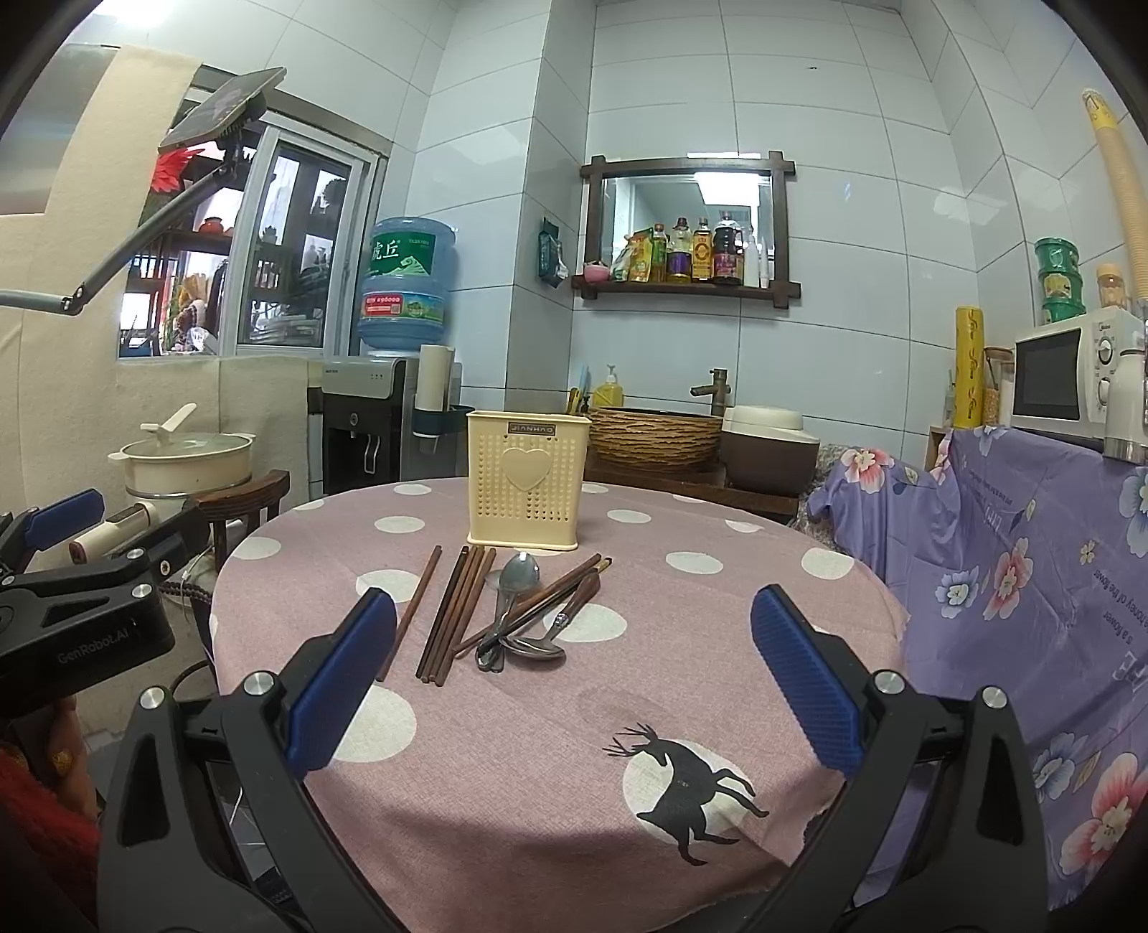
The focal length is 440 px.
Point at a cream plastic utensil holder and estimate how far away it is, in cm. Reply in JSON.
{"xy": [528, 461], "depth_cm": 49.8}
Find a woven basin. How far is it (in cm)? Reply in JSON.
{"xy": [639, 438], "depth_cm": 104.8}
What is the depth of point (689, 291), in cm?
131.5
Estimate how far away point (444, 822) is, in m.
0.144
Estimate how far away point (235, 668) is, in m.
0.209
